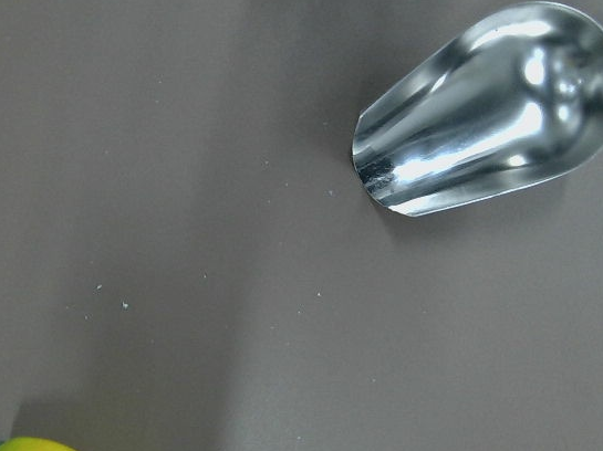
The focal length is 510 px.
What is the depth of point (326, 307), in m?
0.315
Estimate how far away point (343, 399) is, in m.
0.314
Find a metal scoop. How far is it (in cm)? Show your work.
Position in the image: (516, 102)
Edge pixels: (473, 27), (521, 188)
Apparent size = sqrt((521 - 473)^2 + (188 - 27)^2) = 168 px
True size ≈ 9.5 cm
Distance = focal length * true size / apparent size = 510 * 9.5 / 168 = 28.8 cm
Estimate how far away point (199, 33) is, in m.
0.320
